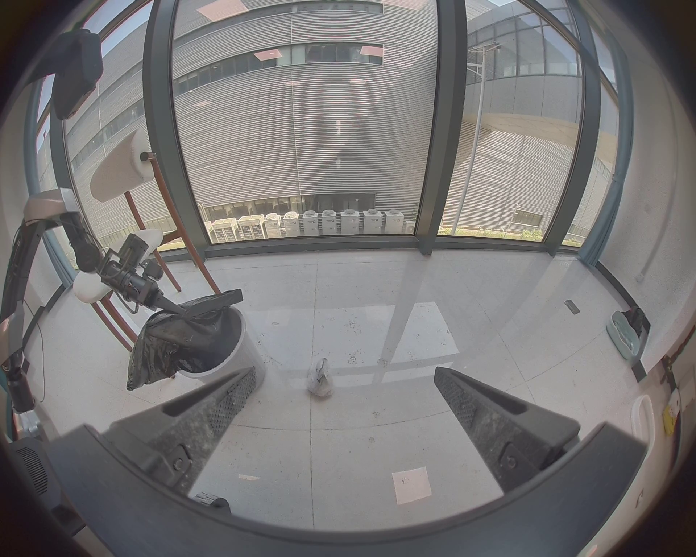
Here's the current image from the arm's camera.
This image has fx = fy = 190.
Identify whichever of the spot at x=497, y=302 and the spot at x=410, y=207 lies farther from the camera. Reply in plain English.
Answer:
Looks like the spot at x=410, y=207.
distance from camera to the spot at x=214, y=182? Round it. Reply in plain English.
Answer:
The camera is 82 cm from the spot at x=214, y=182.
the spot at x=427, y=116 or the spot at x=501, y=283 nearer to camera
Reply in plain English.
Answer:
The spot at x=427, y=116, it seems.
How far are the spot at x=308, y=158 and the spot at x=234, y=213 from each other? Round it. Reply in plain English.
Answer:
My estimate is 53 cm.
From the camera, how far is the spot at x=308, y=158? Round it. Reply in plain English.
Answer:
Estimated at 81 cm.
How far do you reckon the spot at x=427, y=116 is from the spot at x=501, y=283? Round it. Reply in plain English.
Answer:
That's roughly 93 cm.
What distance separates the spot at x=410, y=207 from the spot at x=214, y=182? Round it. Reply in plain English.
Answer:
Around 111 cm, point to point.
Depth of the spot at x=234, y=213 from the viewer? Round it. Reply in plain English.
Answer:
96 cm.
